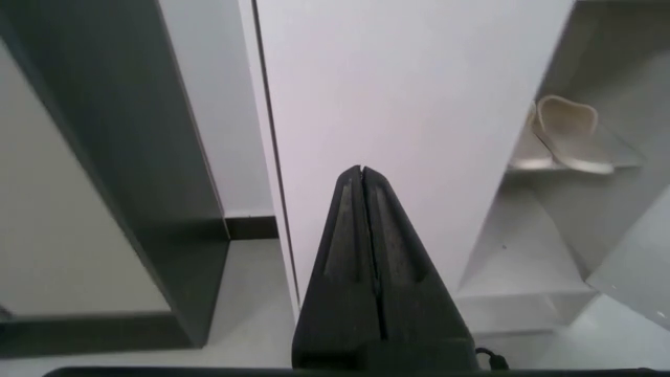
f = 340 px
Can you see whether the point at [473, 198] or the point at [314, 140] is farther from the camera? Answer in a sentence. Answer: The point at [473, 198] is farther.
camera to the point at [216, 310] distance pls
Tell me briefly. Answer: Approximately 66 centimetres.
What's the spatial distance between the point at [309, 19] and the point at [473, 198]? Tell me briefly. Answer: About 25 centimetres, straight-line.
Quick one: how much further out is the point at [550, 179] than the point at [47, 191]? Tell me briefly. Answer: Roughly 28 centimetres farther from the camera.
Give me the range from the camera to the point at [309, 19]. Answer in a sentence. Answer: It's about 25 centimetres away.
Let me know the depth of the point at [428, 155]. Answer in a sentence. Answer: The depth is 34 centimetres.
